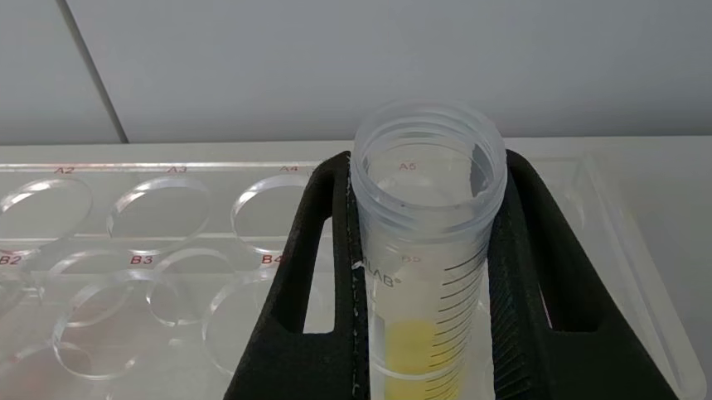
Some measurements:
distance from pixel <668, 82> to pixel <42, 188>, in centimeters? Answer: 33.0 cm
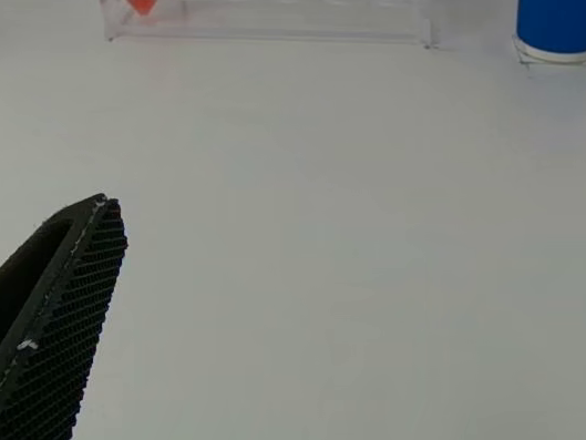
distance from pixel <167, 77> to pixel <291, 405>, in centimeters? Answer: 28.3 cm
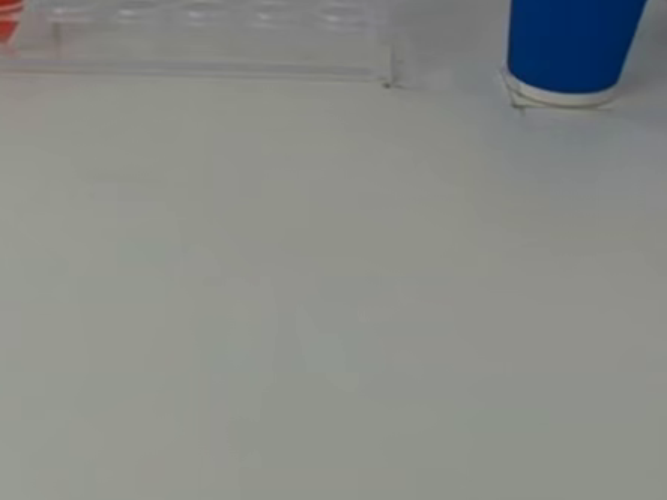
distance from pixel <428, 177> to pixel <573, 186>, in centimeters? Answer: 6.5 cm
